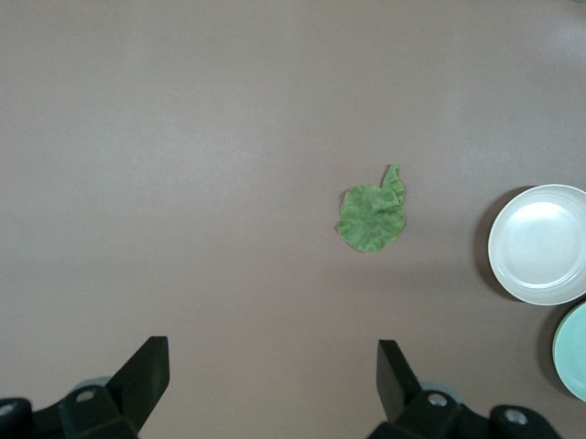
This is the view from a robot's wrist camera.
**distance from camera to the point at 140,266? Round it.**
61 cm.

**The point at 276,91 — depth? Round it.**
58 cm.

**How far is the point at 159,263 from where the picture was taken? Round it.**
61 cm.

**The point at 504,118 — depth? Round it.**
57 cm.

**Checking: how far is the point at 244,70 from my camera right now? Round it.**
58 cm.

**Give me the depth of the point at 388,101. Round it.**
58 cm.

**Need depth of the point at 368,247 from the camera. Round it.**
60 cm.

